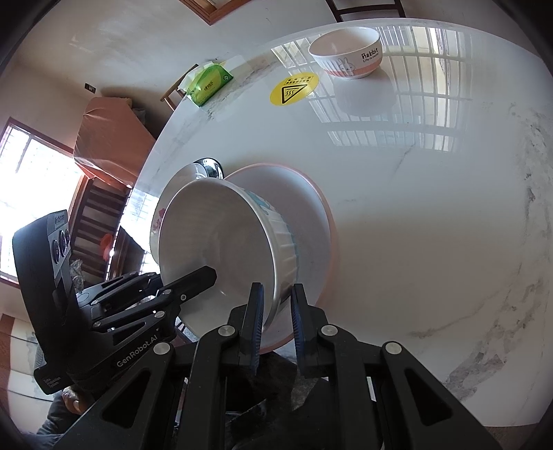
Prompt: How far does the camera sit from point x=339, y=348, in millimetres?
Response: About 67mm

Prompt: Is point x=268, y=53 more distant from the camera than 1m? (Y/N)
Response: N

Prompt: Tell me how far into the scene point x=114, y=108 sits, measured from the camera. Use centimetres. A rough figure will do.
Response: About 143cm

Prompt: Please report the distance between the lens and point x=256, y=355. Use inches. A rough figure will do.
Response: About 3in

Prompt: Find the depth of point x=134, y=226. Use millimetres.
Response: About 512mm

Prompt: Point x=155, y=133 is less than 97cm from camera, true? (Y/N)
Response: N

